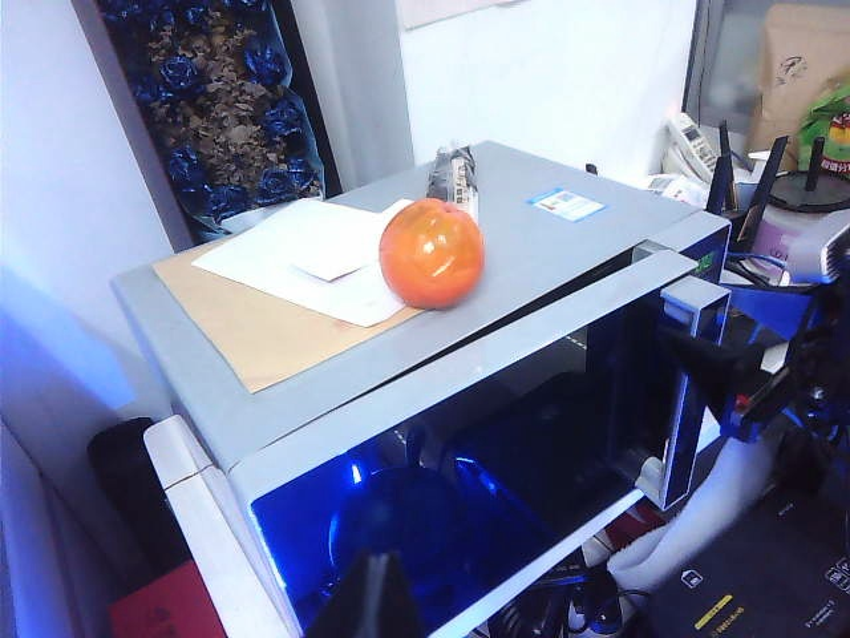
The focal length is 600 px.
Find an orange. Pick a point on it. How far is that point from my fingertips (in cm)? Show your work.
Where the fingertips would meet: at (377, 562), depth ≈ 9.5 cm
Orange: at (430, 251), depth ≈ 40.5 cm
Ahead = object depth - fingertip depth = 40.5 - 9.5 = 31.0 cm
Right of the fingertips ≈ 0.6 cm
Down from the fingertips ≈ -8.4 cm
Total distance = √(ahead² + right² + down²) = √(31.0² + 0.6² + (-8.4)²) = 32.1 cm
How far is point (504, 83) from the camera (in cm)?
86.5
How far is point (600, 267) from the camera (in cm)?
48.7
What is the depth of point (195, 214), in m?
0.727
